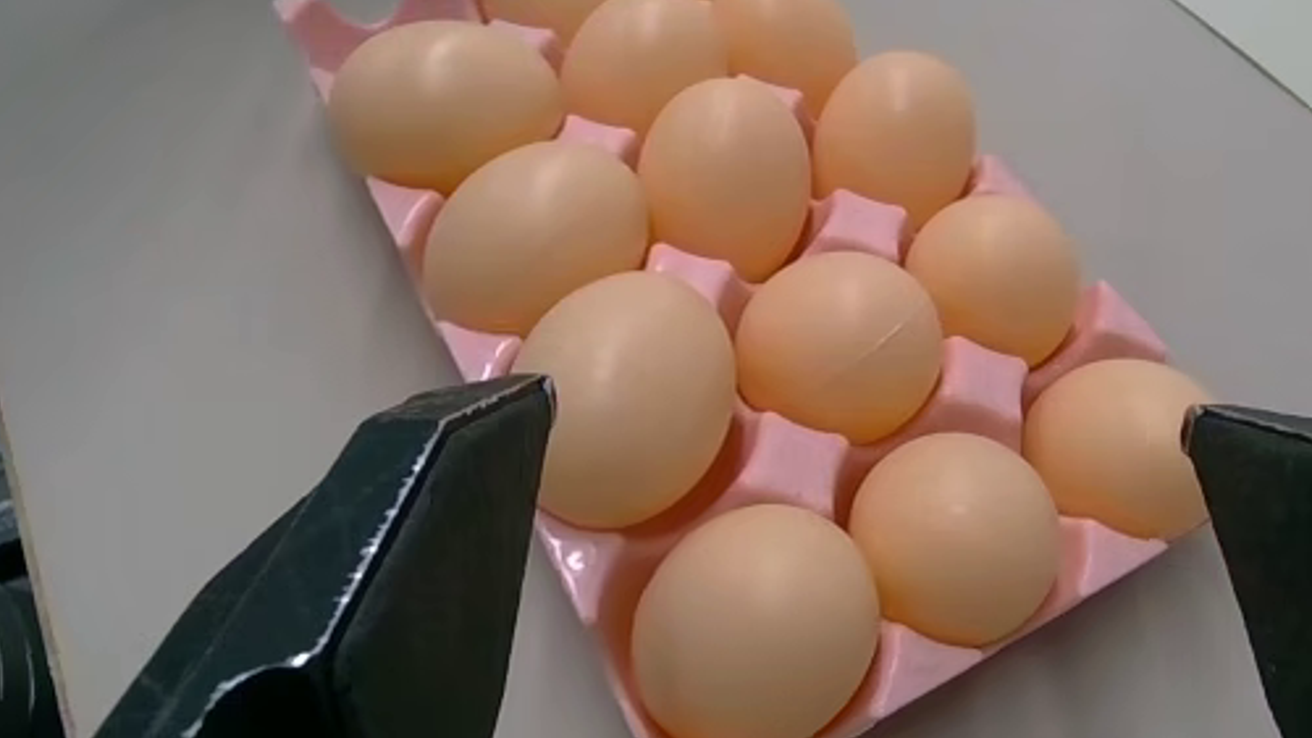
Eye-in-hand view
the egg @ (757, 610) grip opening: 4.3 cm.
the egg @ (757, 610) camera depth: 16.7 cm.
